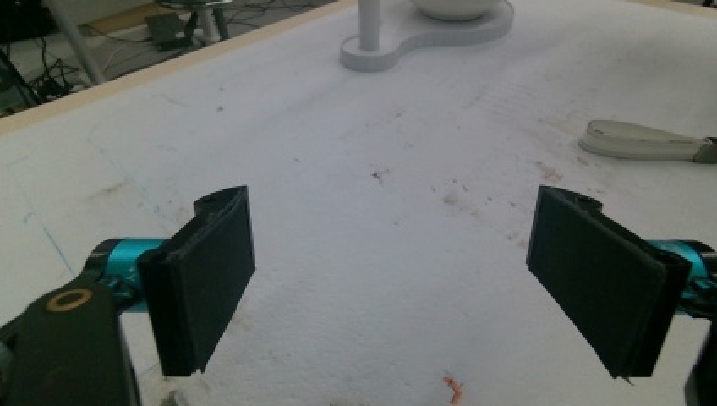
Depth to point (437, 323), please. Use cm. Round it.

17 cm

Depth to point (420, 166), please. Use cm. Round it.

25 cm

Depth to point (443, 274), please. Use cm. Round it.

19 cm

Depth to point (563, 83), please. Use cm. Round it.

34 cm

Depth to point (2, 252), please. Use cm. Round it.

21 cm

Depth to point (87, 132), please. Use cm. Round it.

29 cm

